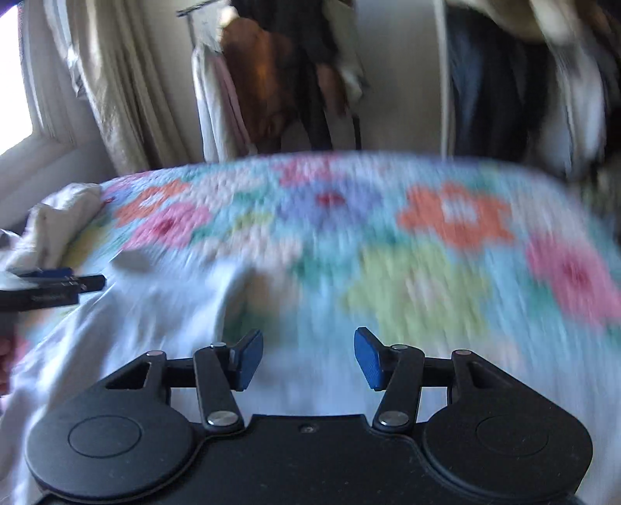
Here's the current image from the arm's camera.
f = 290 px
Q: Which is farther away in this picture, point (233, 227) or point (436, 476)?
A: Point (233, 227).
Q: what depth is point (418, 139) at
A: Approx. 97.0 cm.
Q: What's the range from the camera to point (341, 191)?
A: Approx. 44.5 cm.
